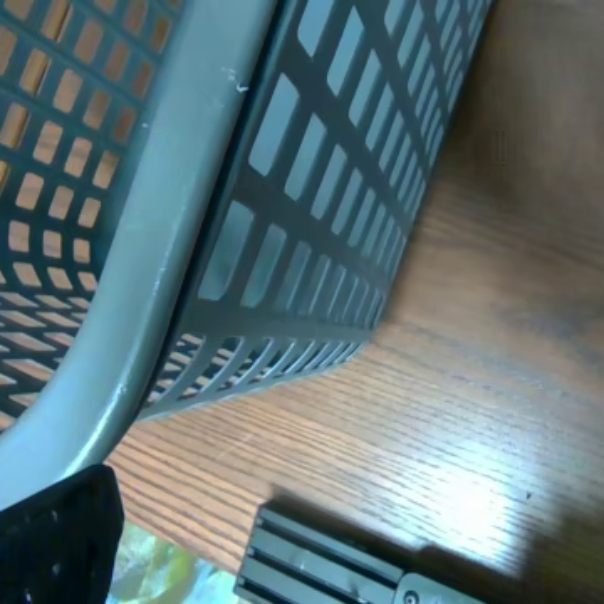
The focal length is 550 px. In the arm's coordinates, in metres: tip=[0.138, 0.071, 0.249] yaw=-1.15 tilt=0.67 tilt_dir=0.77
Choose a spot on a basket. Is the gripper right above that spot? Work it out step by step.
Basket: pixel (171, 148)
Going straight down, the gripper lands at: (490, 426)
Error right in the picture ≈ -0.038 m
Error up in the picture ≈ 0.064 m
Picture right, in the arm's axes = (cos(yaw), sin(yaw)) = (cos(-1.15), sin(-1.15)) = (0.408, -0.913)
Picture up, in the arm's axes = (-sin(yaw), cos(yaw)) = (0.913, 0.408)
Move = error right × picture right + error up × picture up = -0.038 × (0.408, -0.913) + 0.064 × (0.913, 0.408) = (0.043, 0.061) m
Goal = tip + move = (0.138, 0.071) + (0.043, 0.061) = (0.181, 0.132) m
Length of the move = √(0.043² + 0.061²) = 0.075 m
Lined up (within 0.02 m)? 0.075 ≥ 0.02, so no
